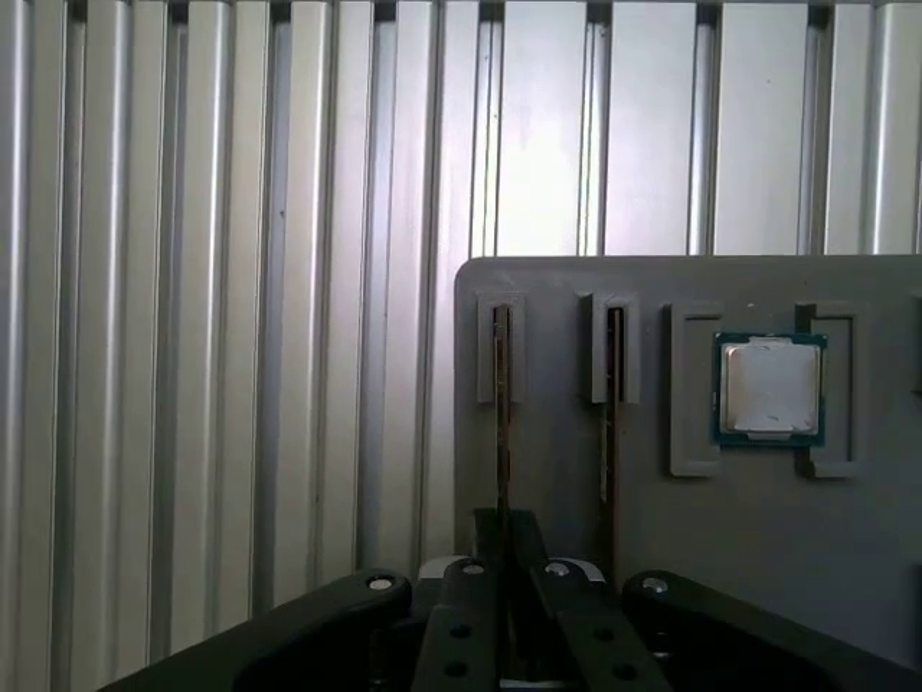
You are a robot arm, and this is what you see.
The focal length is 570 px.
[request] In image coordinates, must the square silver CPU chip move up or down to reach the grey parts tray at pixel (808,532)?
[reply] Down
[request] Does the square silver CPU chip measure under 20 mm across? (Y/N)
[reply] N
